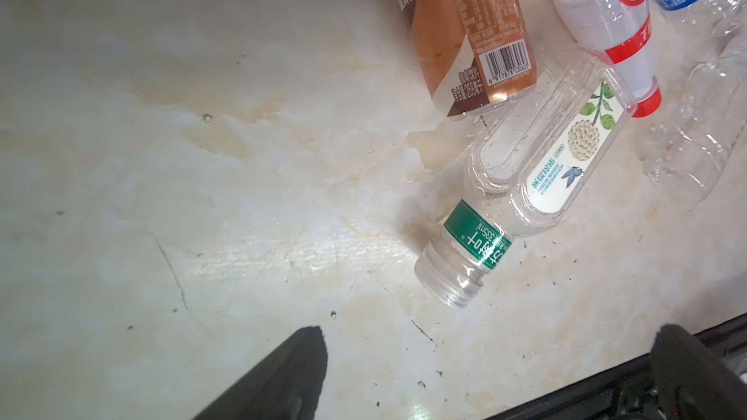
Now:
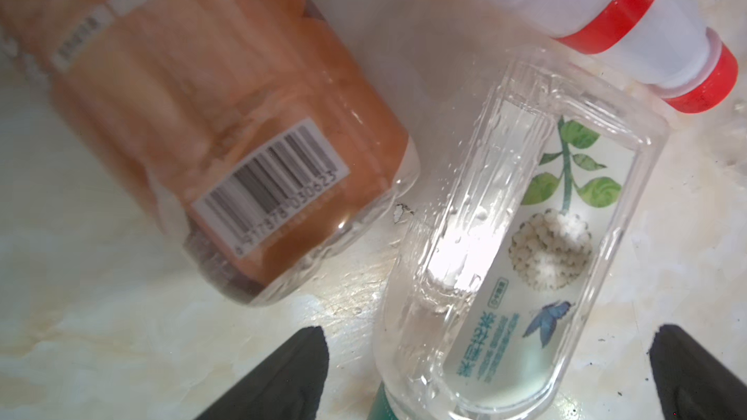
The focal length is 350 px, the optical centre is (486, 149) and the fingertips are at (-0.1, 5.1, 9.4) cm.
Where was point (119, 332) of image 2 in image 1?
[308, 130]
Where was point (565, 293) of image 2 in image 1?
[582, 164]
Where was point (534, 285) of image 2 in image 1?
[573, 154]
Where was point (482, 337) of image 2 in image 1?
[546, 170]
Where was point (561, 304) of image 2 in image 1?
[579, 169]
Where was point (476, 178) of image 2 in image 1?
[561, 95]
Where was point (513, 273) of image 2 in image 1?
[567, 144]
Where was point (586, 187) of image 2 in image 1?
[603, 117]
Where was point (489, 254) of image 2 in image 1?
[560, 131]
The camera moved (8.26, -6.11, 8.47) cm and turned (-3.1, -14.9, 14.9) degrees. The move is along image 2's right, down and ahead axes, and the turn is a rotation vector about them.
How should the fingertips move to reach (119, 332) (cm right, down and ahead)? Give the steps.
Same point in image 1: (308, 130)
Lens distortion: small
With the camera's turn undone = (308, 130) rotated by (3.1, 14.9, -14.9) degrees = (409, 145)
Shift in x = 409 - 119 = 290 px
Pixels from centre = 409 - 486 = -77 px
Depth = (focal length · move right - pixels from centre · move ahead) / shift = (350 · 8.26 - (-77) · 8.47) / 290 = (2891 - (-652.19)) / 290 = 3543.19 / 290 = 12.2 cm
Right of the camera ≈ -12.8 cm
Down from the camera ≈ 6.0 cm
Offset = (right, down, depth) - fingertips = (-12.8, 6.0, 12.2) - (-0.1, 5.1, 9.4) = (-12.7, 0.9, 2.8) cm
Would the fingertips close on that exact spot? no
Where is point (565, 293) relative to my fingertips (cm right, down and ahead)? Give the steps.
Same point in image 1: (582, 164)
Lens distortion: small
With the camera's turn undone = (582, 164) rotated by (3.1, 14.9, -14.9) degrees = (687, 105)
Shift in y = 105 - 293 = -188 px
Pixels from centre = 105 - 149 = -44 px
Depth = (focal length · move down - pixels from centre · move ahead) / shift = (350 · (-6.11) - (-44) · 8.47) / (-188) = (-2138.5 - (-372.68)) / (-188) = -1765.82 / (-188) = 9.4 cm
Right of the camera ≈ 2.1 cm
Down from the camera ≈ 3.6 cm
Offset = (right, down, depth) - fingertips = (2.1, 3.6, 9.4) - (-0.1, 5.1, 9.4) = (2.2, -1.5, 0.0) cm
Would the fingertips close on that exact spot? maybe
